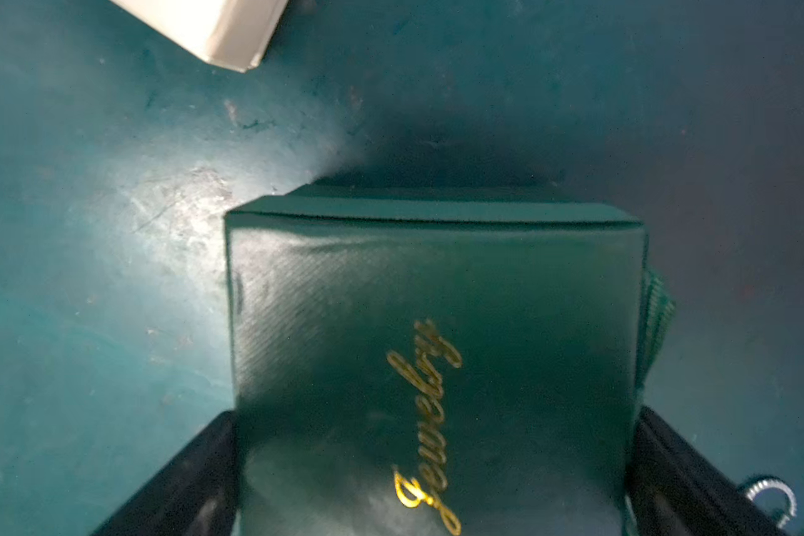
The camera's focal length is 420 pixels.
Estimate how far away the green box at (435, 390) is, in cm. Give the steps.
Real size ≈ 8.4 cm
Endpoints: (235, 390), (638, 390)
Size in the image = 638 - 235 = 403 px
Distance from the camera = focal length × real size / size in the image = 420 × 8.4 / 403 = 8.8 cm
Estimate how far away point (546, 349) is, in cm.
8.7
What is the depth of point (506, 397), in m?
0.088
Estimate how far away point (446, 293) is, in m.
0.086
